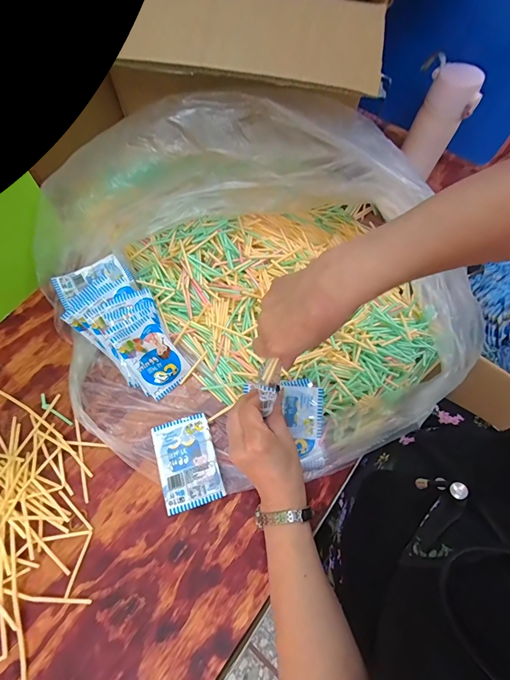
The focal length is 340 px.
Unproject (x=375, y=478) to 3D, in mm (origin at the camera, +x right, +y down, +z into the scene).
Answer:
(132, 152, 369)

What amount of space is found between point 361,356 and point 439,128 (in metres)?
0.427

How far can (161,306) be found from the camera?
0.508 m

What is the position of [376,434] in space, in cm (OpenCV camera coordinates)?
(15.4, 12.0, 42.5)

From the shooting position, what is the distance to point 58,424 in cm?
44.3

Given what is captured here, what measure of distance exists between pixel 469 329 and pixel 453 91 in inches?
14.18

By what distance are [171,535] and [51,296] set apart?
0.378 m

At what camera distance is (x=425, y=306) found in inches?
19.28

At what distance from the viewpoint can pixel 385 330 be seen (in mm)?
468

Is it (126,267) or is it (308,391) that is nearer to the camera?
(308,391)

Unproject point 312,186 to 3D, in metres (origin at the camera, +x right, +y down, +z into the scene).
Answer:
(0.081, -0.215, 0.469)

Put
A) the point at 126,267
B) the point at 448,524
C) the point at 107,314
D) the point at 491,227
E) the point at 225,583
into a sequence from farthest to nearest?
the point at 126,267, the point at 107,314, the point at 225,583, the point at 491,227, the point at 448,524

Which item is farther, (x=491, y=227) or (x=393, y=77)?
(x=393, y=77)

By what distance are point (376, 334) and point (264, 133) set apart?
30.0 cm

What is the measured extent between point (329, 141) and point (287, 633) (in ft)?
1.695

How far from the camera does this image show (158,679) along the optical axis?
0.349 m

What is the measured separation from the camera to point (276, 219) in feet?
1.807

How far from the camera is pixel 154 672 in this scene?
350 mm

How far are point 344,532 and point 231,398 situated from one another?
0.208 metres

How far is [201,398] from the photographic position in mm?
464

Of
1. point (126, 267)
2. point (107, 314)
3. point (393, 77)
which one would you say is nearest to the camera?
point (107, 314)

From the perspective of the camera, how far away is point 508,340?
79.5 cm
